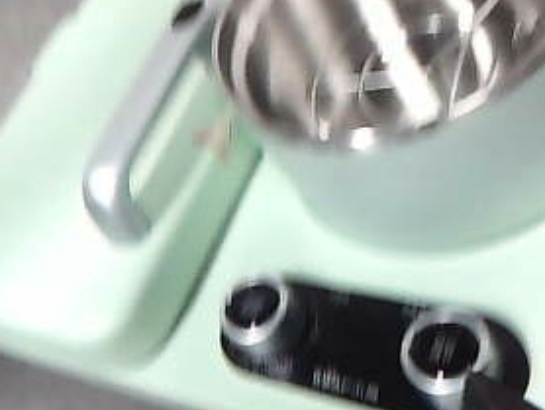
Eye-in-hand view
For the point at (214, 134) and the point at (477, 348), how much farther from the camera is the first? A rough figure will do. Reply in plain English.
Looks like 103 mm.
Compute the norm of the vector from the point at (534, 359) to the point at (132, 208). A rough figure will do. Reply in plain English.
roughly 181 mm
More than 600 mm between the camera and the point at (132, 208)? True or false?
False.
What depth would a depth sensor at the camera report for the point at (261, 238)? A rough figure will do. Reply in plain English.
It's about 425 mm away.
Depth reading at the point at (212, 359)? A rough figure will do. Reply in plain English.
Approximately 398 mm.
